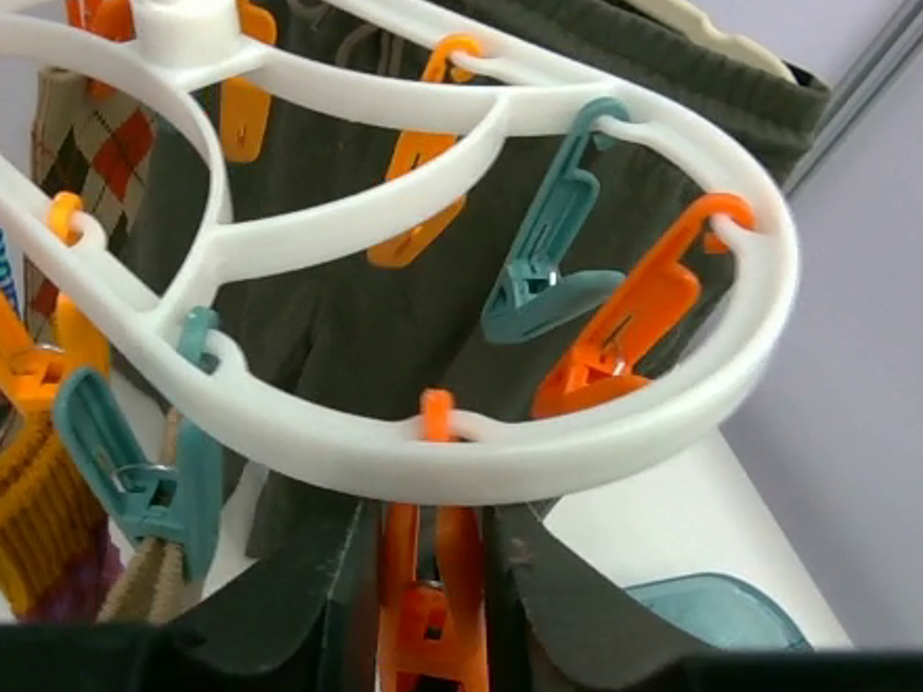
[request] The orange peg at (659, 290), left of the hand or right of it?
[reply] Right!
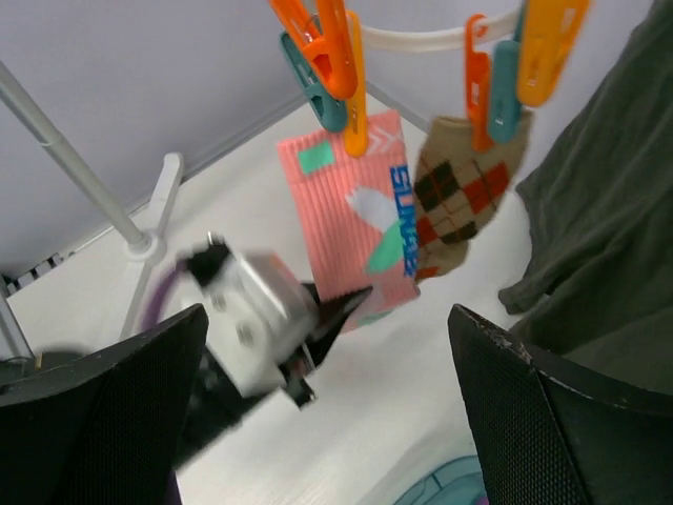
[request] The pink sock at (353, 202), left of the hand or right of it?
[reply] Right!
